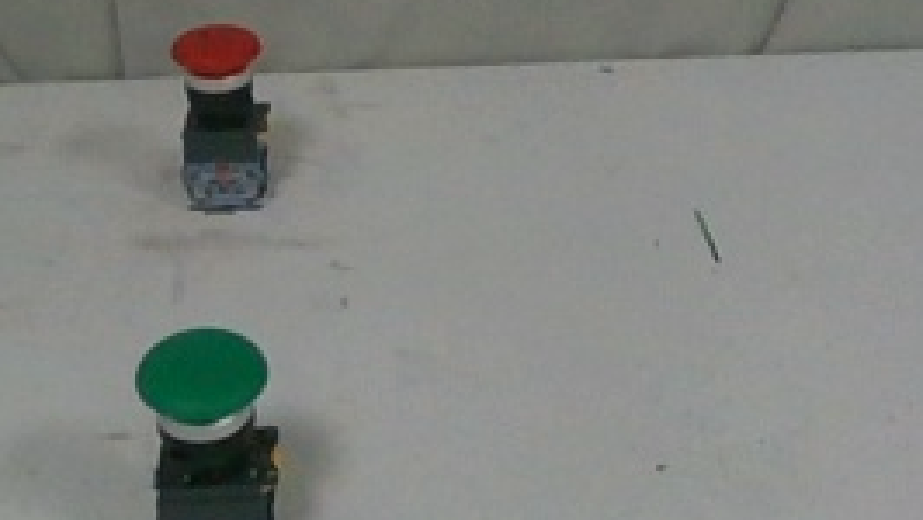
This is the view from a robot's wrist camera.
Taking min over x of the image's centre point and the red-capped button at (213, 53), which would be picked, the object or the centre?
the object
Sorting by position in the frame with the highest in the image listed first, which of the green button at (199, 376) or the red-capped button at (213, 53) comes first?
the red-capped button
